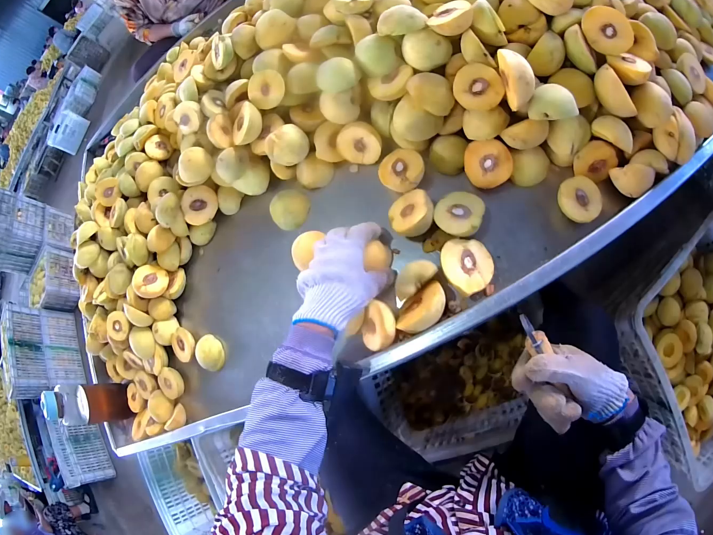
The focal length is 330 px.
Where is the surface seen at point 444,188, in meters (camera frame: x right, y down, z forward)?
(0.126, -0.113, 0.449)

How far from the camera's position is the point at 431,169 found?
1.530 feet

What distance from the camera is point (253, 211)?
1.852ft

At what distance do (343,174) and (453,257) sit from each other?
0.756 feet

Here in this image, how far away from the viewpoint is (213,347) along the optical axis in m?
0.525

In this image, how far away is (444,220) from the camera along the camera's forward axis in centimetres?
40.0

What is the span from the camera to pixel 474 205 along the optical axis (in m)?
0.397

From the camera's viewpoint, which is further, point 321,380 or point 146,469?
point 146,469

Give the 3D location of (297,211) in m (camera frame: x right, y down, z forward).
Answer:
(-0.094, -0.088, 0.508)

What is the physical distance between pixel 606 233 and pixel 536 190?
12.0 cm

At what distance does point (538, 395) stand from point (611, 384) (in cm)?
8.5

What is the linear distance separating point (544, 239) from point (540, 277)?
0.078 m

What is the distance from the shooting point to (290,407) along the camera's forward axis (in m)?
0.305

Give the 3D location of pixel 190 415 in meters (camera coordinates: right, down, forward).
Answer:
(-0.339, 0.307, 0.564)

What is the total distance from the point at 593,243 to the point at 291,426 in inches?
15.45

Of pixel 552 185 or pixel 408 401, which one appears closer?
pixel 552 185

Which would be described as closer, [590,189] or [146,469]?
[590,189]

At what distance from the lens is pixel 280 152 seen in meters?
0.461

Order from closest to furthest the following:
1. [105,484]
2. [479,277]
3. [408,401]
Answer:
[479,277] < [408,401] < [105,484]

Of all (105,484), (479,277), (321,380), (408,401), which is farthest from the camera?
(105,484)

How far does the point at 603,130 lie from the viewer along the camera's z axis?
0.293m

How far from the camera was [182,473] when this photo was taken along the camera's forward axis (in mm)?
868

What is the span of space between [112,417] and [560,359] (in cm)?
92.5
